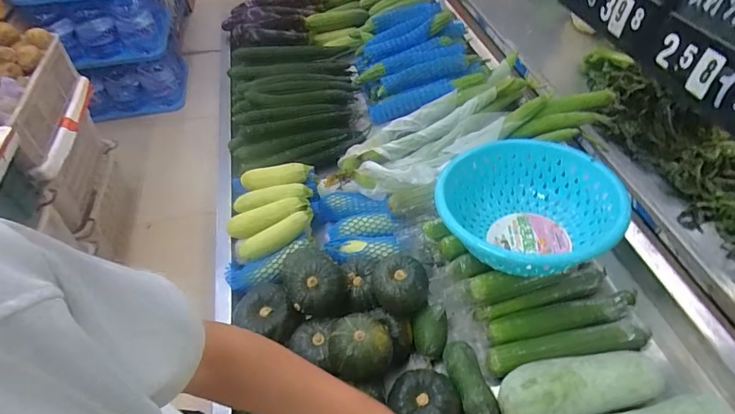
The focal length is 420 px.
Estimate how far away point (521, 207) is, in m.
0.717
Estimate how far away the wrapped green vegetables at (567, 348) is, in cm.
73.2
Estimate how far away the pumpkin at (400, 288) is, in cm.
76.9
